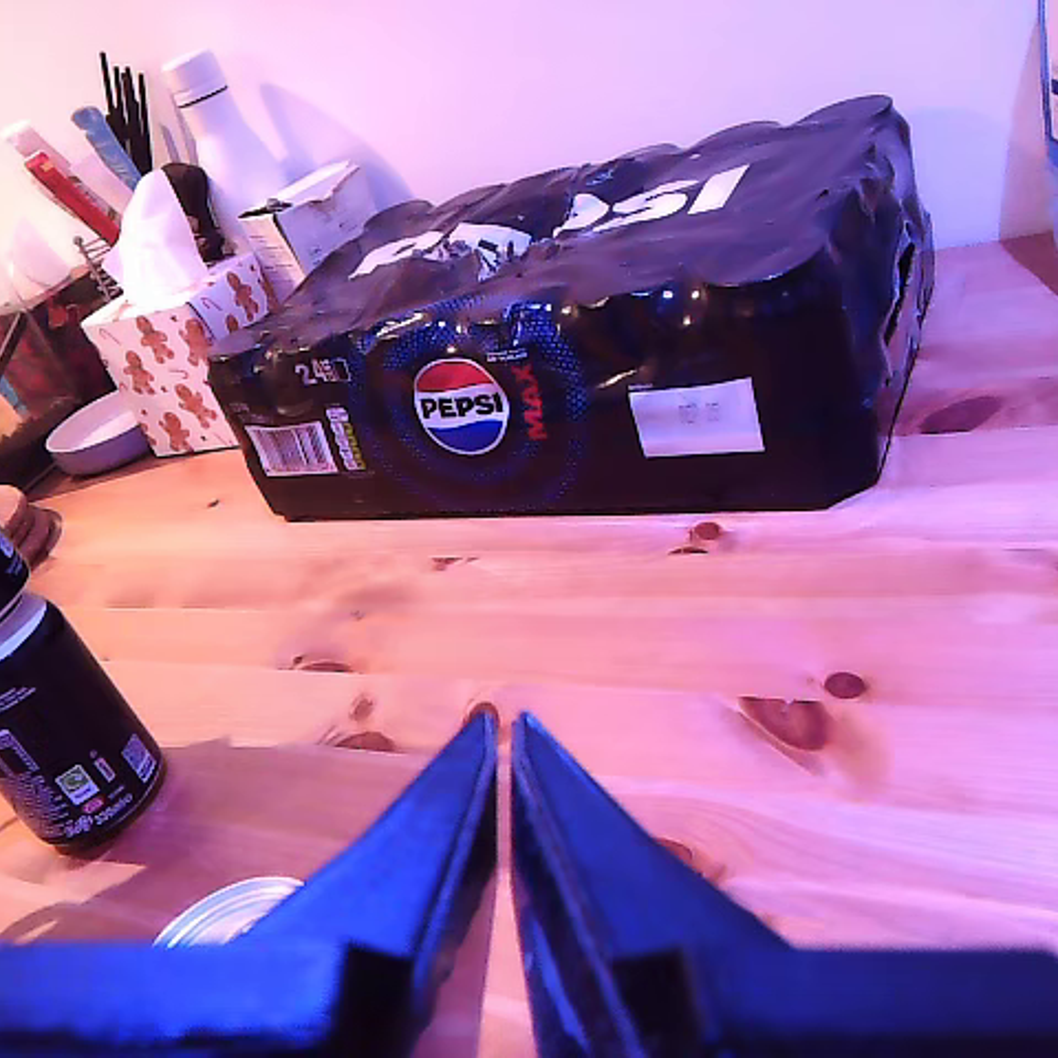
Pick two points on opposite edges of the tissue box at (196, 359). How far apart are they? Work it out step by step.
Actual size ≈ 12.0 cm
Opposite edges: (175, 304), (230, 446)
Apparent size = √((230 − 175)² + (446 − 304)²) = 152 px
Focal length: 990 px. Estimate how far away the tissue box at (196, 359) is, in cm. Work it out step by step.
Distance = focal length × actual size ÷ apparent size = 990 × 12.0 ÷ 152 = 78.2 cm
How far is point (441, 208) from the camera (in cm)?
72.4
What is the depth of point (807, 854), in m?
0.33
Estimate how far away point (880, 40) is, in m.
0.61
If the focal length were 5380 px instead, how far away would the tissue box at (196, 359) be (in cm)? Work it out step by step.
Distance = focal length × actual size ÷ apparent size = 5380 × 12.0 ÷ 152 = 424.7 cm
